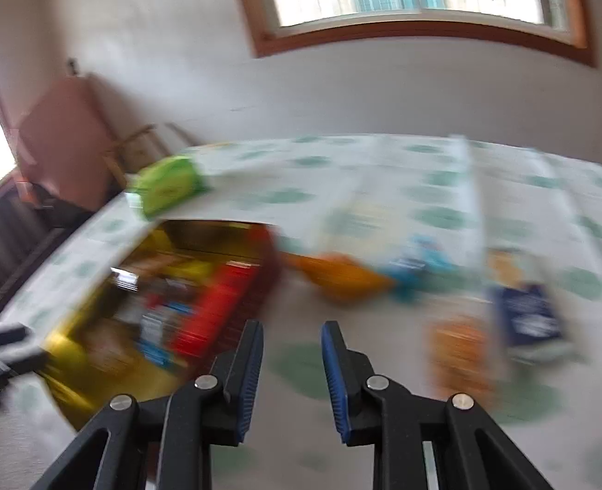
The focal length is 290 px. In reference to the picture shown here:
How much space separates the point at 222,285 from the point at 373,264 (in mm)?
143

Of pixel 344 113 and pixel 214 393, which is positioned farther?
pixel 344 113

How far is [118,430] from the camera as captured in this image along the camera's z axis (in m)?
0.048

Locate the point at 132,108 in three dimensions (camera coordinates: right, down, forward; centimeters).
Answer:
(-120.3, -99.5, 161.5)

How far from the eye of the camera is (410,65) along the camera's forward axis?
35.40 inches

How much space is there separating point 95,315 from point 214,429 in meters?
0.270

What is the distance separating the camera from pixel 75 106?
1.512 m

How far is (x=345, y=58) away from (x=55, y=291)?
1.230 m

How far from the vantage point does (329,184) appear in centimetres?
40.2

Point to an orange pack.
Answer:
(342, 276)

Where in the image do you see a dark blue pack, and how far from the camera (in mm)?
[528,313], 162 mm

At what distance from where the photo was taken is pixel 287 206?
0.378 metres

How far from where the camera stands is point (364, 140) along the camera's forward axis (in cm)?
52.2

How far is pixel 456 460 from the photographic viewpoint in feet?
0.152

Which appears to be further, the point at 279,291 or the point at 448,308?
the point at 279,291

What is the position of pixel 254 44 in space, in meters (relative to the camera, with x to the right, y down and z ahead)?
(-0.204, -0.936, 1.075)

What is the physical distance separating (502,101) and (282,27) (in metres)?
1.088

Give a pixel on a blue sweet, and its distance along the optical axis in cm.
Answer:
(412, 271), 22.5 cm

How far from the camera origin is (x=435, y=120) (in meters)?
1.001

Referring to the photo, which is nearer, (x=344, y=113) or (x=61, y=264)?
(x=61, y=264)
